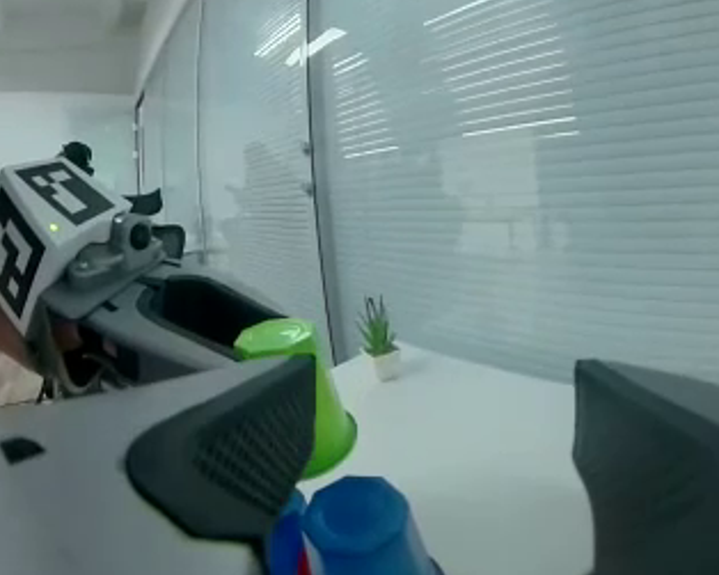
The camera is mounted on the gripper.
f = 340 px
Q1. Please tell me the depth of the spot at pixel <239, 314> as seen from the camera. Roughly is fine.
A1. around 10 inches

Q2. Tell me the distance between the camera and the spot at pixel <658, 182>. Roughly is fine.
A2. around 13 inches

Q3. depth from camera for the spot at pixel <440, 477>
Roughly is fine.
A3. around 14 inches

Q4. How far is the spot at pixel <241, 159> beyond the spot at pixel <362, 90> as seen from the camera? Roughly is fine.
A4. around 20 inches

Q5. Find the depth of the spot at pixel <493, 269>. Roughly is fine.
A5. around 22 inches

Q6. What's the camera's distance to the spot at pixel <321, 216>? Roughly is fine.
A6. around 34 inches

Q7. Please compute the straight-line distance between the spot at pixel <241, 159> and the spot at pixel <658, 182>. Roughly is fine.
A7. around 49 inches

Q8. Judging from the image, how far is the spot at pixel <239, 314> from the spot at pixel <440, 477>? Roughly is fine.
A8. around 10 inches

